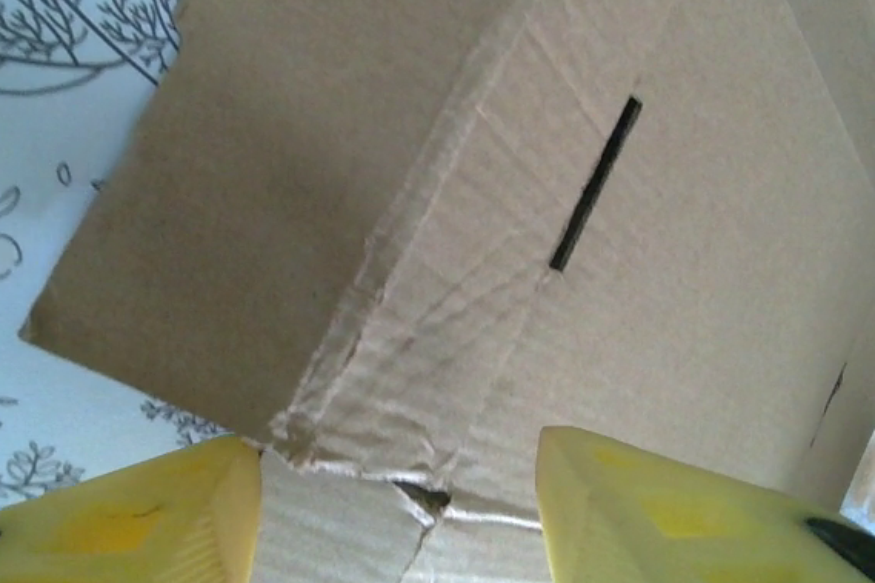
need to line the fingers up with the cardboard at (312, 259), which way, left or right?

left

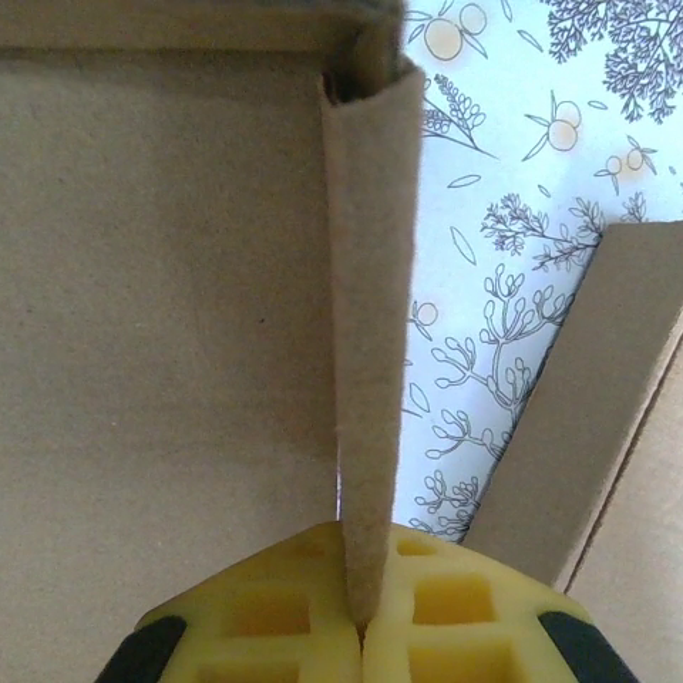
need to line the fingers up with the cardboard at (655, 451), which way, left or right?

right

